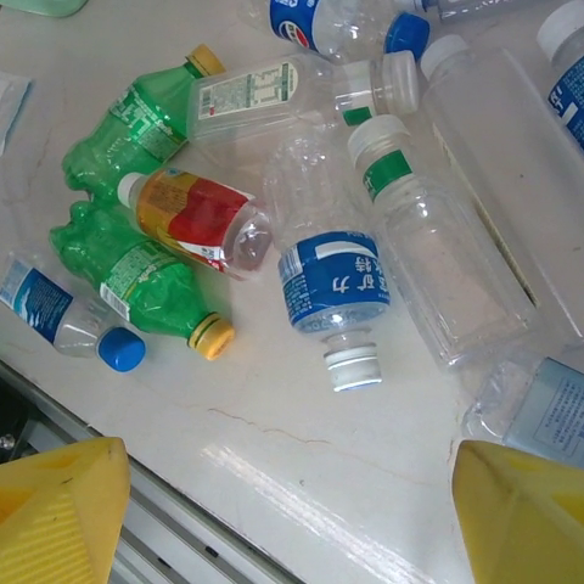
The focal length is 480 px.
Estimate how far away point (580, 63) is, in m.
0.25
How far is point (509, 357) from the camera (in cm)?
25.6
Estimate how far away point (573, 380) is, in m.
0.23
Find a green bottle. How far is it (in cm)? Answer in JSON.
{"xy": [139, 279], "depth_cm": 33.8}
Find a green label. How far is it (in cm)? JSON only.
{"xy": [391, 167], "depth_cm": 29.1}
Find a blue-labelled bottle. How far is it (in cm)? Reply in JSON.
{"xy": [333, 285], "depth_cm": 27.2}
